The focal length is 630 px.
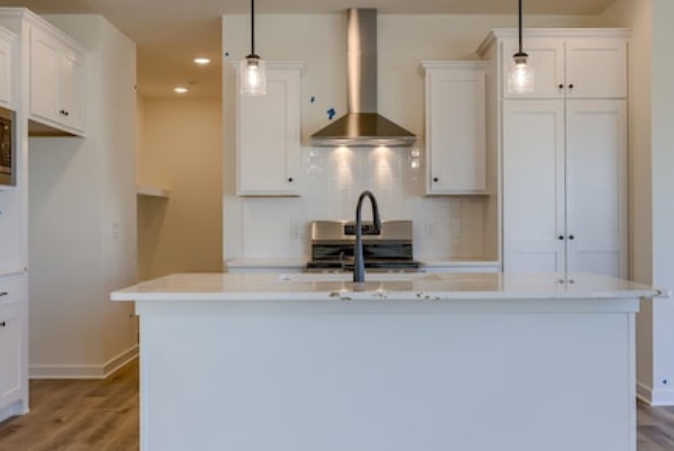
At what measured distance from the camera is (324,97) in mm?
4775

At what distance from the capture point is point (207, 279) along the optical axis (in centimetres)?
280

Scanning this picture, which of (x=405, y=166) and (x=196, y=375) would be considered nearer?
(x=196, y=375)

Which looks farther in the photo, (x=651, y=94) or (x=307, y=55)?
(x=307, y=55)

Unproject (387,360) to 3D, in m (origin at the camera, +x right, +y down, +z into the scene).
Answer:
(0.20, 0.54, 2.50)

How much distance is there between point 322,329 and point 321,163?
8.06ft

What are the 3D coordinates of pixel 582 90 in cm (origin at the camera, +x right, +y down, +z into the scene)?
(163, -90, 413)

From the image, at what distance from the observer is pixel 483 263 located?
13.7 feet

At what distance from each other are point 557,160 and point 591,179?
0.26 metres

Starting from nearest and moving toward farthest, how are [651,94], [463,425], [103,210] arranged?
[463,425] < [651,94] < [103,210]

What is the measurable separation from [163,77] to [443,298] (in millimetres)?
5213

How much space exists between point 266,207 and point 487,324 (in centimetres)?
263

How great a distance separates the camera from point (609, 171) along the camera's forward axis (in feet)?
13.5

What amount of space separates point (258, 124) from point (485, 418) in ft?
9.13

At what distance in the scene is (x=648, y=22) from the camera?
154 inches

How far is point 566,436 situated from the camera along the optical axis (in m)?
2.48

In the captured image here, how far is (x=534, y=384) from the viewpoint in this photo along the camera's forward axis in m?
2.49

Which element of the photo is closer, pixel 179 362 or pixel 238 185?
pixel 179 362

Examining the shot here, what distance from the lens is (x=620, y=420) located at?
2.49 meters

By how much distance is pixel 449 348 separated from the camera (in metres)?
2.49

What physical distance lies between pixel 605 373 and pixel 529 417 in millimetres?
356

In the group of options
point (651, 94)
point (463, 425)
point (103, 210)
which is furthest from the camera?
point (103, 210)

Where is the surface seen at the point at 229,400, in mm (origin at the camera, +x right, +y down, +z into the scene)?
(-428, 694, 2499)
